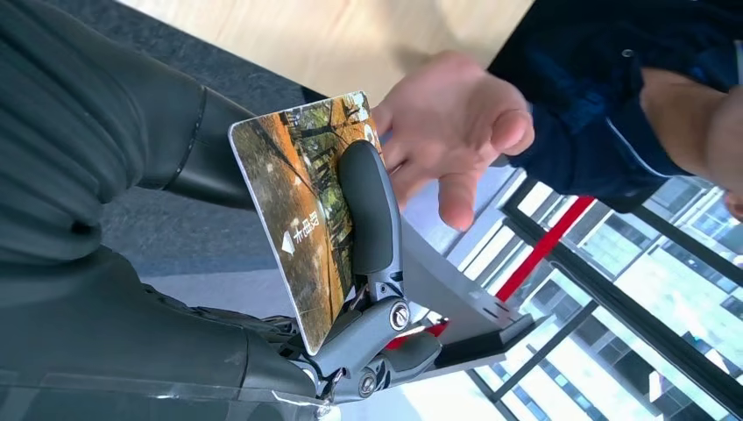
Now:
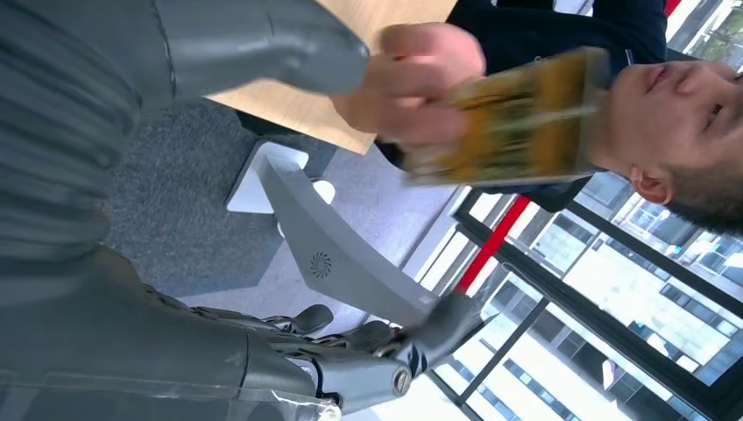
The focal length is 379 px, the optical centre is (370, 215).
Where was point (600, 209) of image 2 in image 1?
[660, 211]
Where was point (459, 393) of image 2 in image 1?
[494, 390]
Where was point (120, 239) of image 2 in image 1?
[179, 212]
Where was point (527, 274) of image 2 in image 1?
[576, 274]
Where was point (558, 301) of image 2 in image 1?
[608, 305]
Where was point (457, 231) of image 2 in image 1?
[504, 225]
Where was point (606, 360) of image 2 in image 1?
[653, 370]
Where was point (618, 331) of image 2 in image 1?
[672, 342]
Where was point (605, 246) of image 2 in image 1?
[660, 250]
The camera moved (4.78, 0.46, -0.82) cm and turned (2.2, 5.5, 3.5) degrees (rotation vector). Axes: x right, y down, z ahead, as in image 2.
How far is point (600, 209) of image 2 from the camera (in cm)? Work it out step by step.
Match in image 1: (660, 211)
Lens distortion: small
Corrected for the turn = (660, 211) rotated by (-2.2, -5.5, -3.5) degrees = (606, 210)
Disparity in x = 606 − 600 = 6 px, too small to triangulate
Depth by eye ≈ 286.0 cm
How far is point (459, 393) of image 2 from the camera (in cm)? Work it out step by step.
Match in image 1: (494, 390)
Lens distortion: small
Corrected for the turn = (494, 390) rotated by (-2.2, -5.5, -3.5) degrees = (467, 396)
Disparity in x = 467 − 459 = 8 px, too small to triangulate
Depth by eye ≈ 327.6 cm
